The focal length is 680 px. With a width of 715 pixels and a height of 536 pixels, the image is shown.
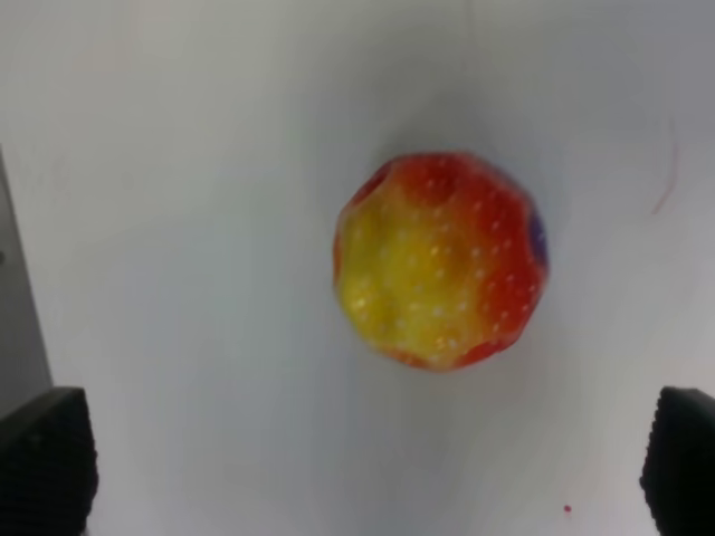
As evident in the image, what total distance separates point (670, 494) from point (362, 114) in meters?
0.17

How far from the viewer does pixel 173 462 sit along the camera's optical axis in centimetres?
26.6

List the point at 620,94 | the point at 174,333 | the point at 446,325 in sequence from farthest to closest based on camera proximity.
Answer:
1. the point at 174,333
2. the point at 620,94
3. the point at 446,325

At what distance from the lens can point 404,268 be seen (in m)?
0.19

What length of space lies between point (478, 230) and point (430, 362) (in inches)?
1.67

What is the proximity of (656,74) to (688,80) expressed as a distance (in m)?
0.01

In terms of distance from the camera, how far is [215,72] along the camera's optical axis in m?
0.26

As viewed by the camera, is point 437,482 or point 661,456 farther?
point 437,482

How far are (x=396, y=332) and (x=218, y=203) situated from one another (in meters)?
0.10

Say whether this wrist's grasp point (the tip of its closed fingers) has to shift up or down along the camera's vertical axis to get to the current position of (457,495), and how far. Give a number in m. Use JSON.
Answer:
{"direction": "down", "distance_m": 0.052}

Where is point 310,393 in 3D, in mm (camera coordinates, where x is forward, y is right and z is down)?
(256, -19, 47)

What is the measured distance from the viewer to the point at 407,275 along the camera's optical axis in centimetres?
18.8

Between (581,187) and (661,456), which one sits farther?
(581,187)

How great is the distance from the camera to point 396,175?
0.660 feet

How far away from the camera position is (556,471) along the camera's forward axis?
0.24m

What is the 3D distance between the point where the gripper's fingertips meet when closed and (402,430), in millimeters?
135

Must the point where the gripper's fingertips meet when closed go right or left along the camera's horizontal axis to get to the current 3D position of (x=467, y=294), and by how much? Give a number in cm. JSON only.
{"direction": "right", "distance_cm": 2.7}

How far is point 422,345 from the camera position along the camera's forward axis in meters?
0.19

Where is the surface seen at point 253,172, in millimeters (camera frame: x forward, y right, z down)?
(255, -40, -36)

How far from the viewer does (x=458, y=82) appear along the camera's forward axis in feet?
0.79

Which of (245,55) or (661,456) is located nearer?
(661,456)

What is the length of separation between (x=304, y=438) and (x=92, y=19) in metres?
0.18

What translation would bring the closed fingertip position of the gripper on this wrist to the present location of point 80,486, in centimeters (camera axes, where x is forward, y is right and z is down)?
(-0.7, -4.8, 0.6)

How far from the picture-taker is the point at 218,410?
0.860ft

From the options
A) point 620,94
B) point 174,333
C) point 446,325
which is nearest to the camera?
point 446,325

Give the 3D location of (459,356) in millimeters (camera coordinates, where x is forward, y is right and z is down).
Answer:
(200, 29, 26)

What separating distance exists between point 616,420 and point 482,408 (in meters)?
0.05
